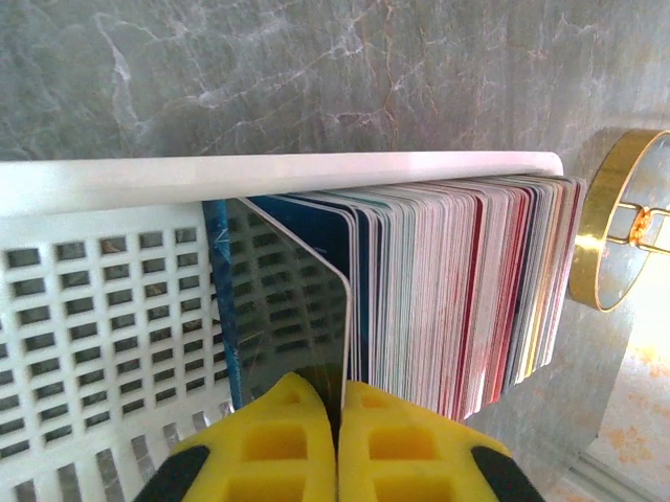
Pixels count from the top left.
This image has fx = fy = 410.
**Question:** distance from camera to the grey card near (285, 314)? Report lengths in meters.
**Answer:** 0.093 m

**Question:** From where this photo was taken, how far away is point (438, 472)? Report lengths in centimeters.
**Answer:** 5.8 cm

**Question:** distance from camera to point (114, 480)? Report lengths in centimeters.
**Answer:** 12.7 cm

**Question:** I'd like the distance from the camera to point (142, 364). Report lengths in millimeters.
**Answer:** 121 mm

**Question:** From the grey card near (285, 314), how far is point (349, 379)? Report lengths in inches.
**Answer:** 0.9 in

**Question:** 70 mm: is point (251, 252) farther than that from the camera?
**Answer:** Yes

